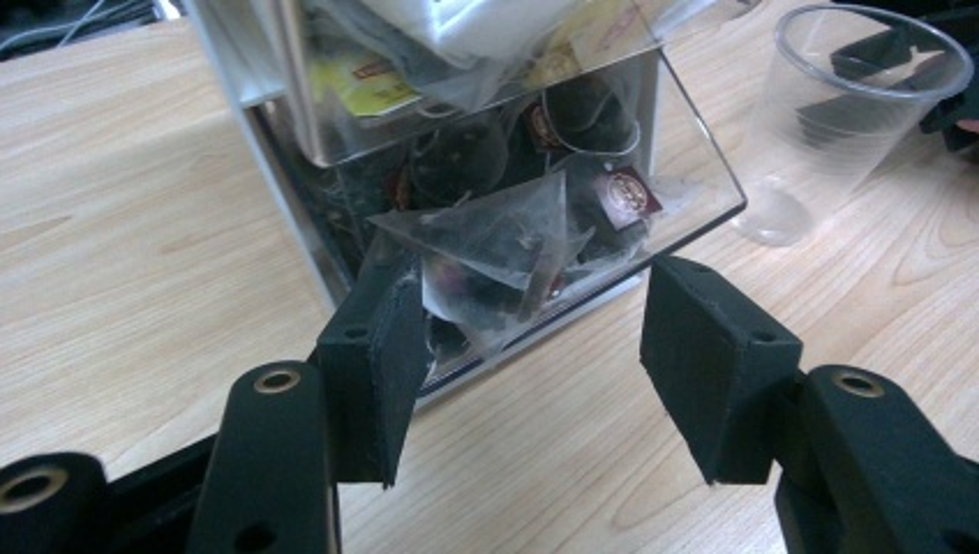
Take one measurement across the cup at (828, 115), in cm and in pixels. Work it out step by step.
Actual size: about 6.3 cm
Edge pixels: (774, 58), (876, 165)
Size in the image = sqrt((876 - 774)^2 + (165 - 58)^2) = 148 px
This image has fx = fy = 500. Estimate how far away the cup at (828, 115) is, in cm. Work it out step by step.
Depth = focal length * actual size / size in the image = 500 * 6.3 / 148 = 21.3 cm
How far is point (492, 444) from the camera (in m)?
0.194
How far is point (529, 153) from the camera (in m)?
0.171
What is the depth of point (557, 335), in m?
0.224
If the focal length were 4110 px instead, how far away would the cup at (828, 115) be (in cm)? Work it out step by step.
Depth = focal length * actual size / size in the image = 4110 * 6.3 / 148 = 175.0 cm
